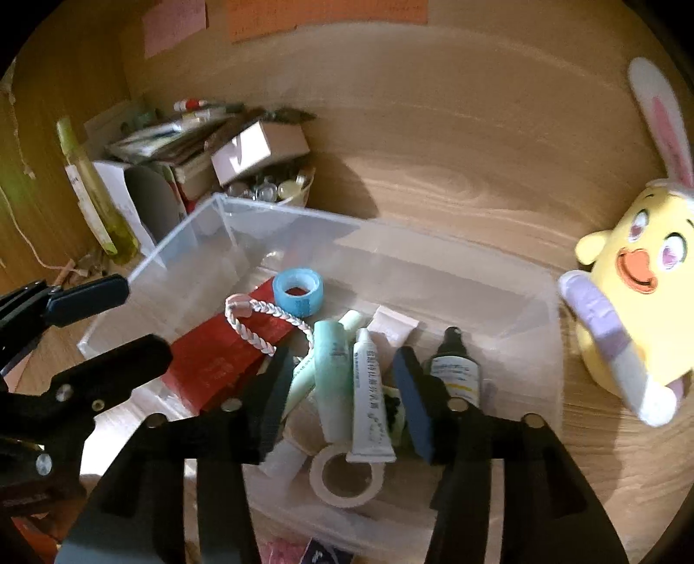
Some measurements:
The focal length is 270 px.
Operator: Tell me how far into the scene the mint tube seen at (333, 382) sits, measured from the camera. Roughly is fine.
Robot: Roughly 14 centimetres from the viewpoint.
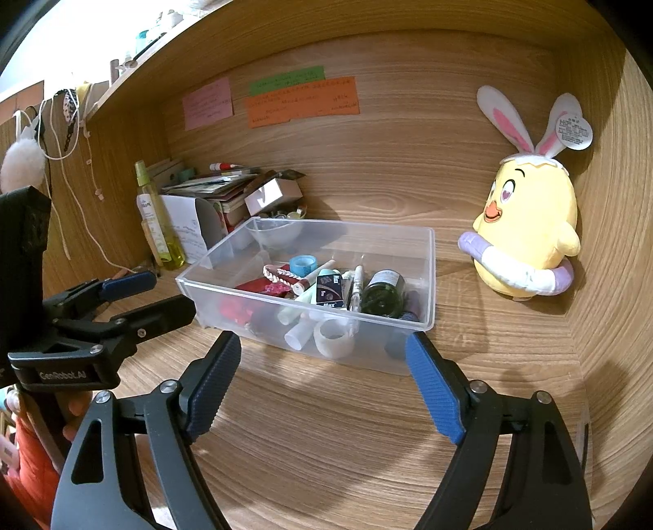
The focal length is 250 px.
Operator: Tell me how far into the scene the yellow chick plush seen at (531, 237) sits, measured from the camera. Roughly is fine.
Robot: Roughly 19 centimetres from the viewpoint.
